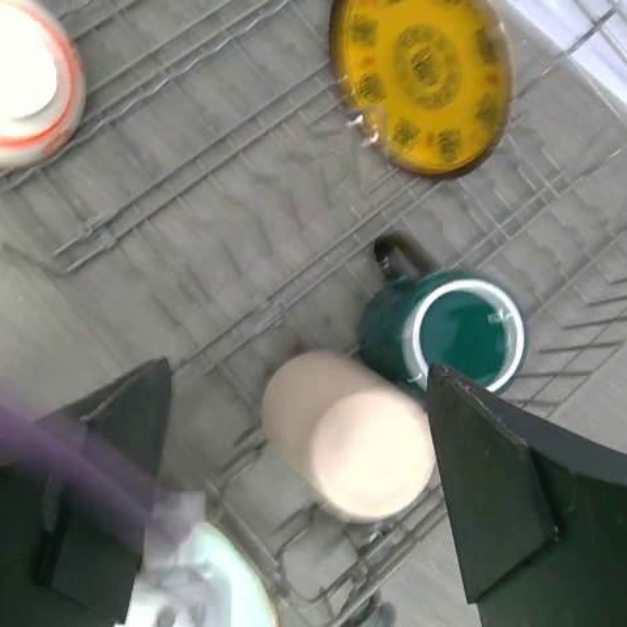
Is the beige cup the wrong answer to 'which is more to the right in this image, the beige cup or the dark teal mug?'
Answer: yes
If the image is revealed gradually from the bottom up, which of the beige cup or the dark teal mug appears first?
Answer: the beige cup
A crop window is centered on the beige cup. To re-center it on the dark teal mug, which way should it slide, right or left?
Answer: right
